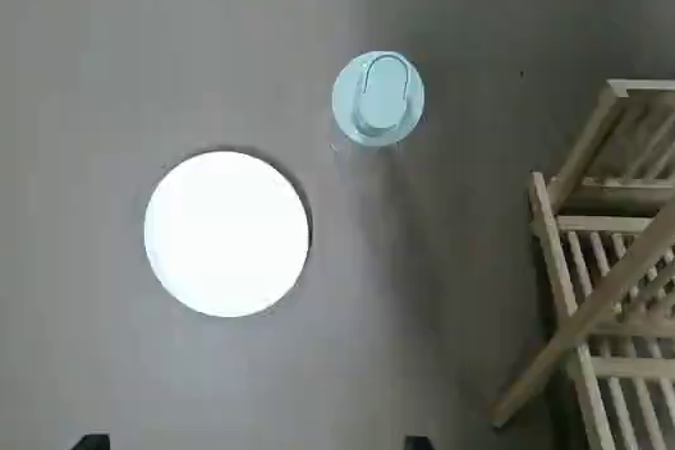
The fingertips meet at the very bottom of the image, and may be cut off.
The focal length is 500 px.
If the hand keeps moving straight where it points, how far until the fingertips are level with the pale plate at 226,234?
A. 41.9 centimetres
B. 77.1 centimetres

A

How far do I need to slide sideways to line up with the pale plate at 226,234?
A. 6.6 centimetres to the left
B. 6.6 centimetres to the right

A

